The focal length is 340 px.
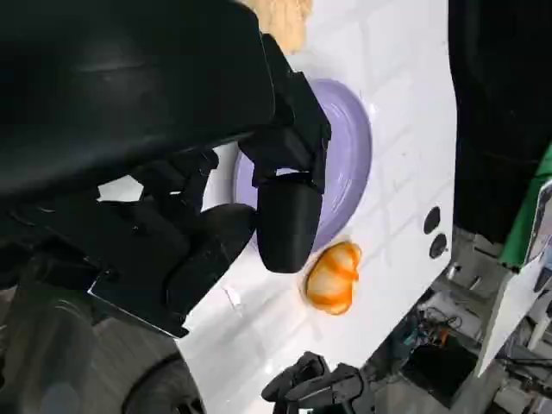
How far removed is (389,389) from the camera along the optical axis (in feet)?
8.96

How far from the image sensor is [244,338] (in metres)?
0.42

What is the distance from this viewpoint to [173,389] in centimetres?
129.3

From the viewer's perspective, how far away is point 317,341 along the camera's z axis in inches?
21.23

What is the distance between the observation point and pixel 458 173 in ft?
3.05

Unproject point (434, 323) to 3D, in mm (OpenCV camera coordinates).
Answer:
(1104, 834, 2426)

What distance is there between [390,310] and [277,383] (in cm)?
39.2

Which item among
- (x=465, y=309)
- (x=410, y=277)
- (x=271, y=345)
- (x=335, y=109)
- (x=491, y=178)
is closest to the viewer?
(x=335, y=109)

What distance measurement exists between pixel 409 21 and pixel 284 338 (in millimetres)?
452

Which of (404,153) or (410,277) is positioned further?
(410,277)

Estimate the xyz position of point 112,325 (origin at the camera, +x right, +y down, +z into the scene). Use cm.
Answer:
(-54.4, 38.1, 109.1)

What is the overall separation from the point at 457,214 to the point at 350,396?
821mm

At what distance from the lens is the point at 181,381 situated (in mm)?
1306

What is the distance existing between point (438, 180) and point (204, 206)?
1.544ft

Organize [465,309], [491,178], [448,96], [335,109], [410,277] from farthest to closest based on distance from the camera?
1. [465,309]
2. [491,178]
3. [410,277]
4. [448,96]
5. [335,109]

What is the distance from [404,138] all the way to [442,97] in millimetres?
106

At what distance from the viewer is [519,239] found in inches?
34.59

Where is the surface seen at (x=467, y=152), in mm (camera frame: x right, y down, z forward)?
(486, -146, 876)

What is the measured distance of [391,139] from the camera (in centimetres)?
48.3

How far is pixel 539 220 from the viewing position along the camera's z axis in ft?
2.76

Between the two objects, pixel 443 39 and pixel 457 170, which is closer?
pixel 443 39

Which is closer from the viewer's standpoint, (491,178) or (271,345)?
(271,345)

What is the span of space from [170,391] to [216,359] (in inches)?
42.49
